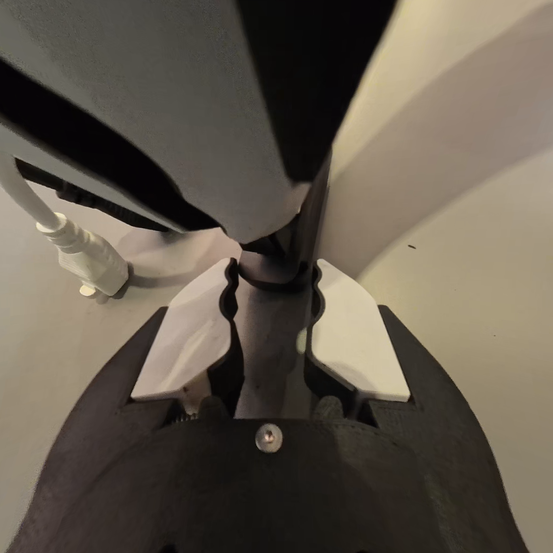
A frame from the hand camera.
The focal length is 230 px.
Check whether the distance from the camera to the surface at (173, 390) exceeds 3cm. Yep.
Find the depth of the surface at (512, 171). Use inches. 5.9in.
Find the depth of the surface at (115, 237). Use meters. 0.194m.
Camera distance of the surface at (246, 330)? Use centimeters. 15.0cm.
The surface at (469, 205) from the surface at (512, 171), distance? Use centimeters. 3.7cm.
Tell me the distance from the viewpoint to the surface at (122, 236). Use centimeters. 19.4cm.
